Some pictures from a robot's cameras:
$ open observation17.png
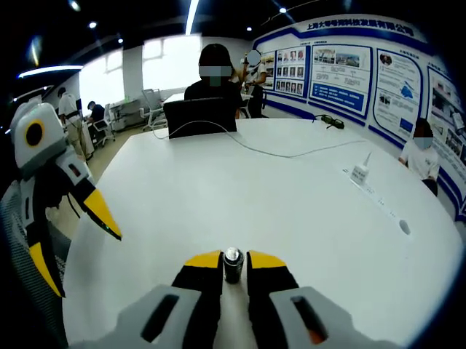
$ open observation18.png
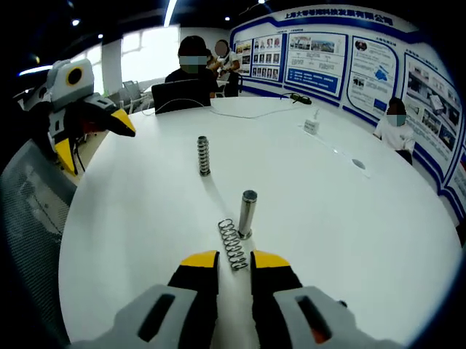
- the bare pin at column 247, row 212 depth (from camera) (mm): 119
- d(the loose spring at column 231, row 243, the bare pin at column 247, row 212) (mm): 43
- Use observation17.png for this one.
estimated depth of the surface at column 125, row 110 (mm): 3135
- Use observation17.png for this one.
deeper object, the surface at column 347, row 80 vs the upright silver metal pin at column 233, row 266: surface at column 347, row 80
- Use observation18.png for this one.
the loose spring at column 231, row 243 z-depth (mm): 139
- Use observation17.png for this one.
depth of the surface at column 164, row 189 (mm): 246
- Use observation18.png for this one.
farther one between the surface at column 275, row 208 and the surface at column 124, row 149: surface at column 124, row 149
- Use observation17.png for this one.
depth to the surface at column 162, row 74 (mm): 3072
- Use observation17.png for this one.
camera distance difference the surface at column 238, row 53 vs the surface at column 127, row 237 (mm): 3197
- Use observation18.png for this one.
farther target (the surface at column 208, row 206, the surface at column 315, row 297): surface at column 208, row 206
